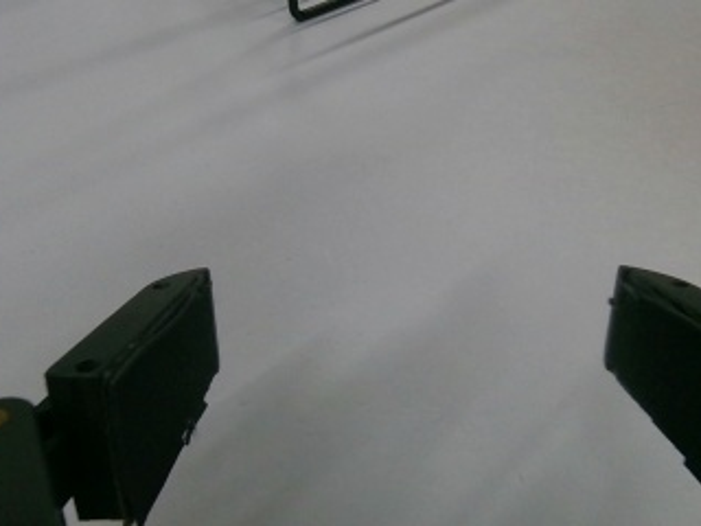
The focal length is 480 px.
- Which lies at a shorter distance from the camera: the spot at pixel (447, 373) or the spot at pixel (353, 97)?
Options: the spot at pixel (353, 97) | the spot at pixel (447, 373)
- the spot at pixel (447, 373)
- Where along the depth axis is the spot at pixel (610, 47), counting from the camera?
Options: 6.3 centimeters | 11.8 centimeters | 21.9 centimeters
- 21.9 centimeters
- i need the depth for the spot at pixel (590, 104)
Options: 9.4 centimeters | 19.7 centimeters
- 19.7 centimeters
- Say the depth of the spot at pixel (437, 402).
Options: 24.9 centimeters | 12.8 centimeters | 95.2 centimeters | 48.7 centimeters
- 12.8 centimeters
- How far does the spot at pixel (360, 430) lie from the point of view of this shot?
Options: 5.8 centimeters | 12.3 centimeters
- 12.3 centimeters
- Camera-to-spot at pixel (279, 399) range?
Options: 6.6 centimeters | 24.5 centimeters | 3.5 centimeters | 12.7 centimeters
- 12.7 centimeters
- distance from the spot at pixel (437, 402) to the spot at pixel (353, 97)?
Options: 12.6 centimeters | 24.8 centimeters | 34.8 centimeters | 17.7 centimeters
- 12.6 centimeters
